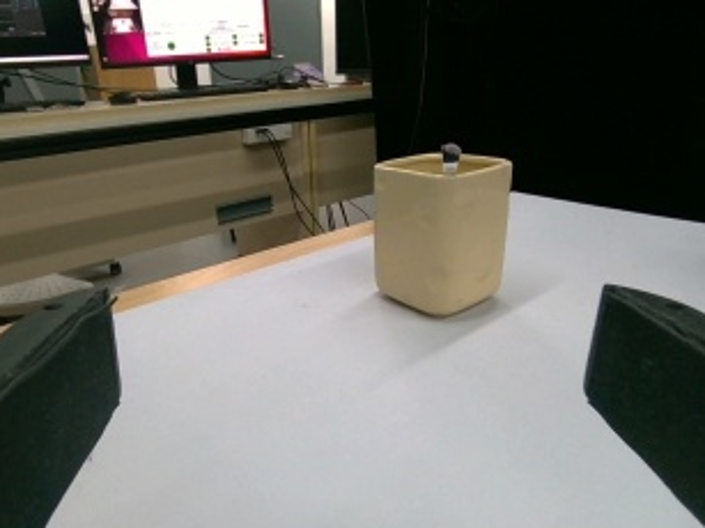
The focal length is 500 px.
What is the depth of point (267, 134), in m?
1.581
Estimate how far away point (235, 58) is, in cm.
177.4
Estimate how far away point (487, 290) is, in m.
0.386
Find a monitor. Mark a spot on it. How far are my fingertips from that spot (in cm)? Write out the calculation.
Where the fingertips would meet: at (342, 304), depth ≈ 11.2 cm
Monitor: at (182, 33), depth ≈ 167.2 cm
Ahead = object depth - fingertip depth = 167.2 - 11.2 = 156.0 cm
Right of the fingertips ≈ -39.0 cm
Down from the fingertips ≈ -82.3 cm
Distance = √(ahead² + right² + down²) = √(156.0² + (-39.0)² + (-82.3)²) = 180.6 cm
